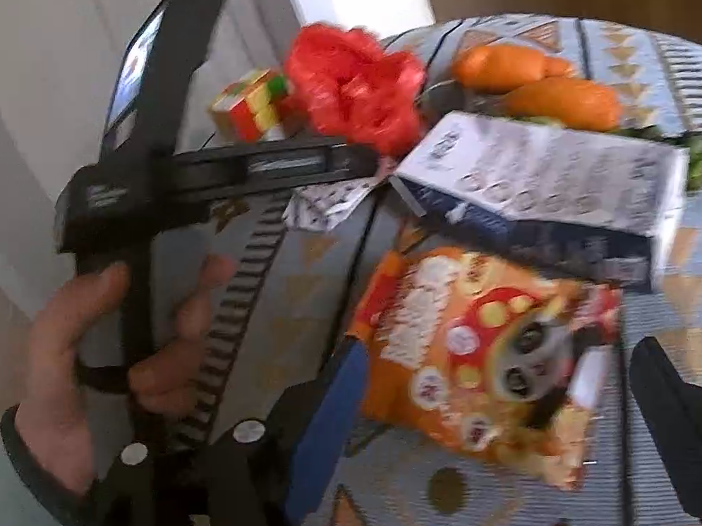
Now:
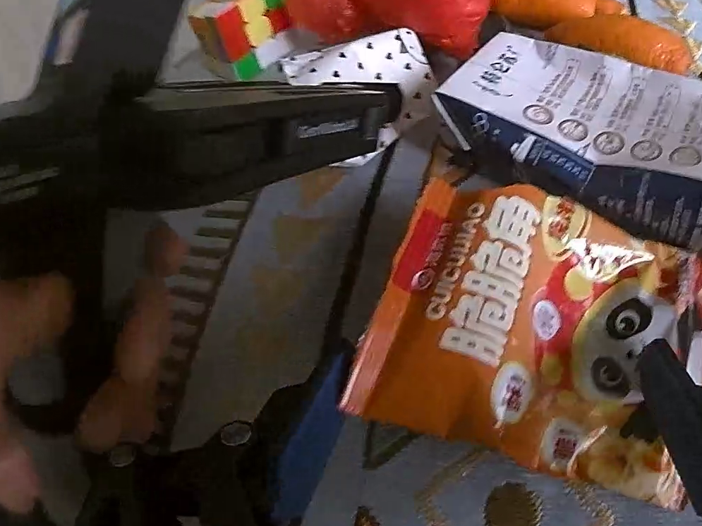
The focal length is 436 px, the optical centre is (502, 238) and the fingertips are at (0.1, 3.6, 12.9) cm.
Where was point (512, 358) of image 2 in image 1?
[429, 364]
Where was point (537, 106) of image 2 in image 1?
[471, 175]
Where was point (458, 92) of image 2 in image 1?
[410, 171]
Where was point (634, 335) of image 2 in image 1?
[534, 350]
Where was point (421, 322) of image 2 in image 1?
[372, 343]
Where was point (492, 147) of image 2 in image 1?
[436, 214]
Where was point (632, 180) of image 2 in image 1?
[540, 230]
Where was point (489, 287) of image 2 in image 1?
[413, 317]
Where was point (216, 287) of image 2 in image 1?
[243, 331]
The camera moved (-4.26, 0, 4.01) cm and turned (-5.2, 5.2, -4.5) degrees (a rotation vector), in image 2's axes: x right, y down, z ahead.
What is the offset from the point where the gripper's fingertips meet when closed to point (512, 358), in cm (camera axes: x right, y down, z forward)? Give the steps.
Match in image 1: (429, 364)
Lens distortion: small
Without the rotation = (429, 364) rotated by (5.2, -5.2, 4.5) degrees = (381, 317)
Shift in x = 381 - 512 = -131 px
Pixels from centre = 381 - 502 = -121 px
Depth = (focal length × move right - pixels from centre × move ahead) / shift = (436 × (-4.26) - (-121) × 4.01) / (-131) = (-1857.36 - (-485.21)) / (-131) = -1372.15 / (-131) = 10.5 cm
Right of the camera = (x - centre x) × depth / focal length = (512 - 502) × 10.5 / 436 = 0.2 cm
Down from the camera = (y - centre y) × depth / focal length = (358 - 238) × 10.5 / 436 = 2.9 cm
From the fingertips = (right, down, depth) - fingertips = (0.2, 2.9, 10.5) - (0.1, 3.6, 12.9) = (0.1, -0.7, -2.4) cm
Would the fingertips close on that exact spot? maybe
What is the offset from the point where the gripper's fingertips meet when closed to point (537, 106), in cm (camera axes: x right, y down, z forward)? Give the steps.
Match in image 1: (471, 175)
Lens distortion: small
Without the rotation = (471, 175) rotated by (5.2, -5.2, 4.5) degrees = (437, 129)
Shift in x = 437 - 537 = -100 px
Pixels from centre = 437 - 502 = -65 px
Depth = (focal length × move right - pixels from centre × move ahead) / shift = (436 × (-4.26) - (-65) × 4.01) / (-100) = (-1857.36 - (-260.65)) / (-100) = -1596.71 / (-100) = 16.0 cm
Right of the camera ≈ 1.4 cm
Down from the camera ≈ -5.0 cm
From the fingertips = (right, down, depth) - fingertips = (1.4, -5.0, 16.0) - (0.1, 3.6, 12.9) = (1.3, -8.6, 3.1) cm
Would the fingertips close on that exact spot? no
